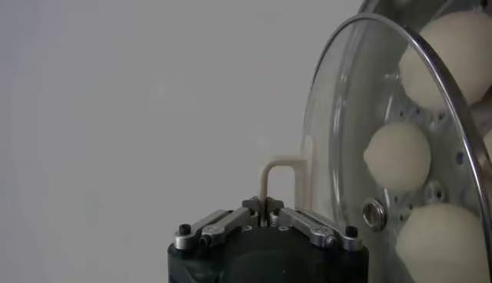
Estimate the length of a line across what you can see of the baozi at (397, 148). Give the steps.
Real span ≈ 7.1 cm
Opposite edges: (397, 122), (397, 191)
Span in pixels = 191 - 122 = 69 px
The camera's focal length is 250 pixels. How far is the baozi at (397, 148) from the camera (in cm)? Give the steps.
Depth = focal length · real span / span in pixels = 250 · 7.1 / 69 = 25.7 cm
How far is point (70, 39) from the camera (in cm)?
54.1
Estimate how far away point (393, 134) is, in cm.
25.3
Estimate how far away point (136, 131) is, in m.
0.571
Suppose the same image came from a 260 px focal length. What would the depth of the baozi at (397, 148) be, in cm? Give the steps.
Depth = focal length · real span / span in pixels = 260 · 7.1 / 69 = 26.8 cm
